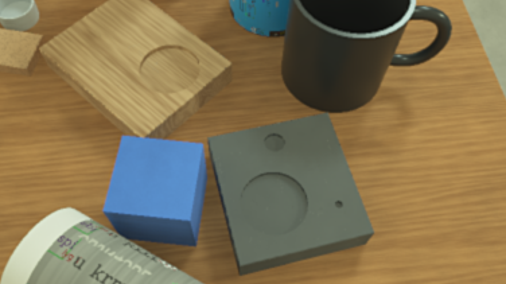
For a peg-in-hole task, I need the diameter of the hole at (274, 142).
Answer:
about 14 mm
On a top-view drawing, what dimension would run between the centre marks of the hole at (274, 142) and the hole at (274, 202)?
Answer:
about 45 mm
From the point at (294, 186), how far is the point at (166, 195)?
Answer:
about 89 mm
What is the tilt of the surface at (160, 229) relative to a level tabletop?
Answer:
about 90°
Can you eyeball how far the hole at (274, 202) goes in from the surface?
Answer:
about 3 mm
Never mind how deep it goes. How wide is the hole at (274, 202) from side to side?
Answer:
about 45 mm
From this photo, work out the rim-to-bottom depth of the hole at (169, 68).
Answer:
about 5 mm
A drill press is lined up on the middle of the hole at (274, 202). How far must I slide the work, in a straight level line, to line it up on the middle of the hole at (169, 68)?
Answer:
about 134 mm
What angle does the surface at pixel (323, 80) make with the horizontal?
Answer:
about 90°
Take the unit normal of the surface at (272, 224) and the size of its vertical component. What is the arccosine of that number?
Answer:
about 0°
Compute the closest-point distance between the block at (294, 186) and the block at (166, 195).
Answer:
about 6 mm
